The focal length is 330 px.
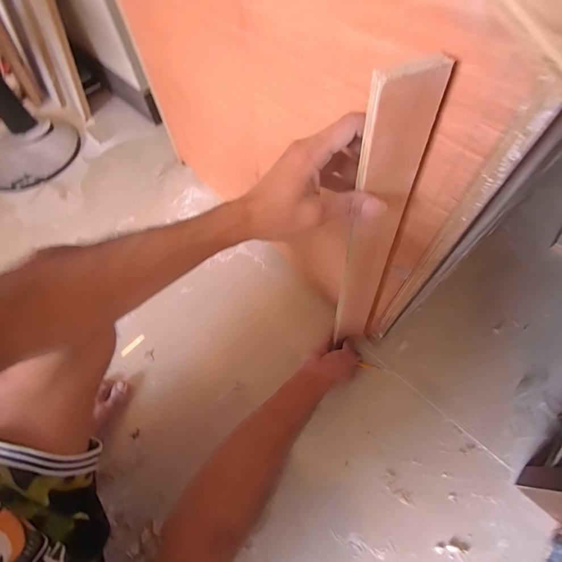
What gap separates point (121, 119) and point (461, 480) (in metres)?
1.246

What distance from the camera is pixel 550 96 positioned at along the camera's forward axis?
203mm

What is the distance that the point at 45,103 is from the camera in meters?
1.065

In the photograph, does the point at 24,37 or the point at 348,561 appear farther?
the point at 24,37

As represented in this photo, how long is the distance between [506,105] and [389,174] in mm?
93

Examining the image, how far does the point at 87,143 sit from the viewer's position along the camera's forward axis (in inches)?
38.05

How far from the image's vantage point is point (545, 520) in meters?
0.519

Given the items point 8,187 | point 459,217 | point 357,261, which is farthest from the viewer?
point 8,187

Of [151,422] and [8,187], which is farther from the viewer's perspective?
[8,187]

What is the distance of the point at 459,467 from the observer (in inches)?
21.85

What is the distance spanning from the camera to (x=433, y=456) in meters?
0.568

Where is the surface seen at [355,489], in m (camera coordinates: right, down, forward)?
(0.125, 0.353, 0.553)

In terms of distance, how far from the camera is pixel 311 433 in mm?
607

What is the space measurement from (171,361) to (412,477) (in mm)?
491

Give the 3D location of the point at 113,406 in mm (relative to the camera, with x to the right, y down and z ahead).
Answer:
(-314, 234, 612)

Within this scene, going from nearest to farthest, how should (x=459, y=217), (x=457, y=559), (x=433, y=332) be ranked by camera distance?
(x=459, y=217) → (x=457, y=559) → (x=433, y=332)

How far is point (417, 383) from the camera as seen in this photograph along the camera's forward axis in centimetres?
62.6

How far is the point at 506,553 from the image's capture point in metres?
0.500

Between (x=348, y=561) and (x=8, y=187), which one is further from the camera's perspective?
(x=8, y=187)

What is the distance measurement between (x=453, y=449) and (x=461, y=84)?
57.3 cm

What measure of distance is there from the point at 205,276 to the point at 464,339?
0.568 m

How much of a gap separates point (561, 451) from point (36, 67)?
1.599 meters

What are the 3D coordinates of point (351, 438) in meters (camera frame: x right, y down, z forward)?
(0.127, 0.286, 0.594)
